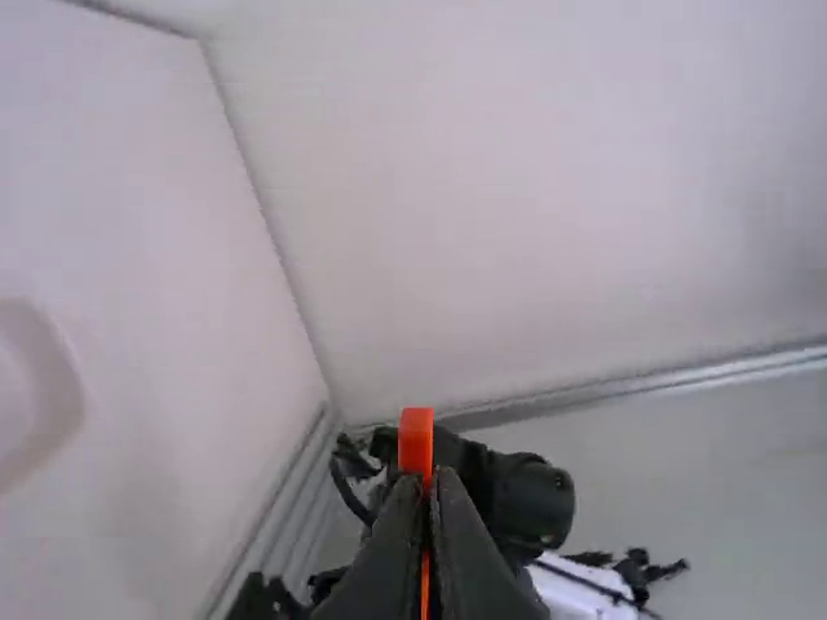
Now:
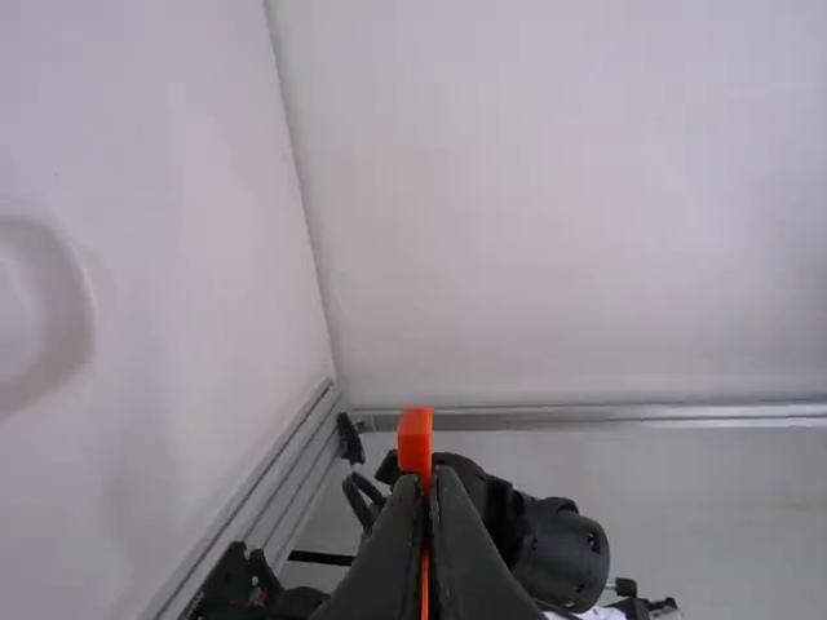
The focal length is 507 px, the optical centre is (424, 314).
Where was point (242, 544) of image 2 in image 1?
[259, 574]
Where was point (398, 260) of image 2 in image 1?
[372, 277]
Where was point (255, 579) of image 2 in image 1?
[276, 604]
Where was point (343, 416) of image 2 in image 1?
[342, 436]
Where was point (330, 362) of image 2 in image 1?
[322, 385]
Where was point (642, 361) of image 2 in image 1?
[621, 337]
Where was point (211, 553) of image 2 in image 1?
[230, 587]
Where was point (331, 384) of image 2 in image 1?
[326, 406]
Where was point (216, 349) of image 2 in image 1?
[206, 390]
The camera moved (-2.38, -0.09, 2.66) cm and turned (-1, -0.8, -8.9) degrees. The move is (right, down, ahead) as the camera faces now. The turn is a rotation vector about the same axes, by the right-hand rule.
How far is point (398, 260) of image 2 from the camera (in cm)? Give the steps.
In image 1: (372, 277)
Lens distortion: small
Corrected for the turn = (372, 277) rotated by (1, 0.8, 8.9) degrees = (386, 261)
Parallax in x = 386 - 398 = -12 px
Pixels from centre = 386 - 424 = -38 px
Depth = (focal length * move right - pixels from centre * move ahead) / parallax = (507 * (-2.38) - (-38) * 2.66) / (-12) = (-1206.66 - (-101.08)) / (-12) = -1105.58 / (-12) = 92.1 cm
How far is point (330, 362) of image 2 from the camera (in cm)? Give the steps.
In image 1: (322, 385)
Lens distortion: small
Corrected for the turn = (322, 385) rotated by (1, 0.8, 8.9) degrees = (321, 360)
Parallax in x = 321 - 330 = -9 px, too small to triangulate
Estimated depth ≈ 99.4 cm
